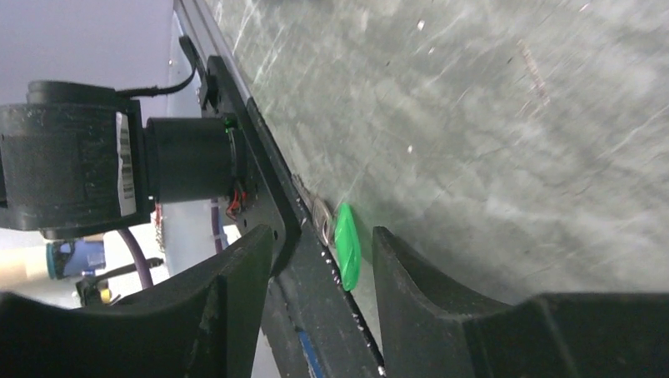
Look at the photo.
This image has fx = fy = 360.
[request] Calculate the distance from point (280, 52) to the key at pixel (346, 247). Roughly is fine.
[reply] About 134 mm
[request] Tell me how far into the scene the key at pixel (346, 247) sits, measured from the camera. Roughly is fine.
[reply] About 161 mm
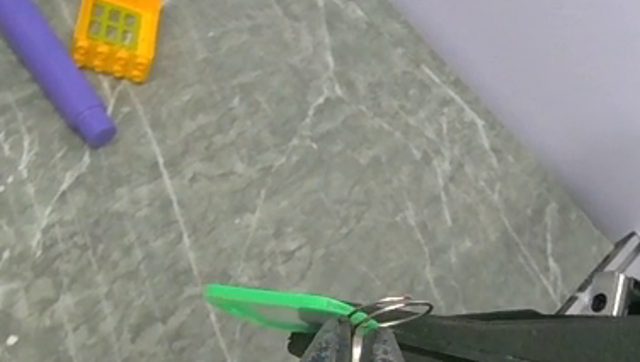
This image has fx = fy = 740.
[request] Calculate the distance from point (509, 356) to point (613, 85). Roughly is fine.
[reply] About 723 mm
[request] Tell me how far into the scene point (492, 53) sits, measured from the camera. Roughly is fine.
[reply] About 890 mm
